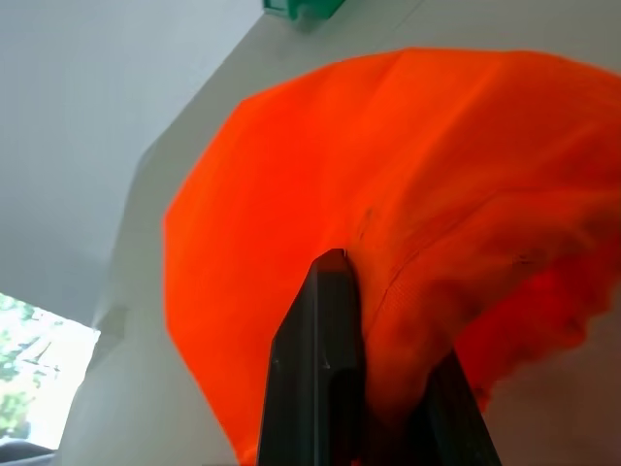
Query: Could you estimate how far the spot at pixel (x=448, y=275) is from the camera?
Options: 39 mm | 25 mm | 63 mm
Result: 63 mm
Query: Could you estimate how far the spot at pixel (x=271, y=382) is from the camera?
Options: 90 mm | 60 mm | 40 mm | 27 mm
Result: 60 mm
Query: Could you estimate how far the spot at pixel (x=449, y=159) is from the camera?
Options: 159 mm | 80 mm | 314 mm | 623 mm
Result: 80 mm
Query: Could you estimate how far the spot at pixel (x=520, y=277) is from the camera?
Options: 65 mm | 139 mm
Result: 65 mm
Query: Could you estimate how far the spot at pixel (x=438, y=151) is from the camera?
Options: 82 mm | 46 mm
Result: 82 mm
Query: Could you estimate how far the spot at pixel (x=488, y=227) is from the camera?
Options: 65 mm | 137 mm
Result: 65 mm
